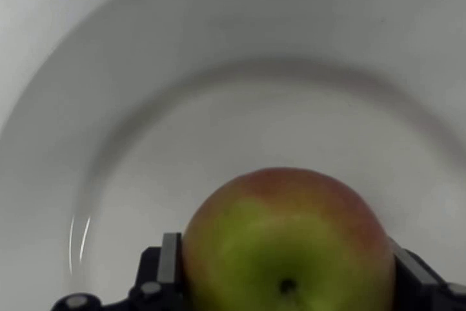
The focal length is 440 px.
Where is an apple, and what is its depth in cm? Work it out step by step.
Position in the image: (288, 257)
Edges: (182, 252), (393, 270)
Span in the image = √((393 - 182)² + (270 - 252)²) = 212 px
Physical span ≈ 6.6 cm
Distance from the camera = focal length × physical span / span in the image = 440 × 6.6 / 212 = 13.7 cm
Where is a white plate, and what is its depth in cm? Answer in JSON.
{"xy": [386, 79], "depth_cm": 16.9}
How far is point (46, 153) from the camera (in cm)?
19.6
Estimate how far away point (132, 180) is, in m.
0.197
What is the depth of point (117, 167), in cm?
19.8
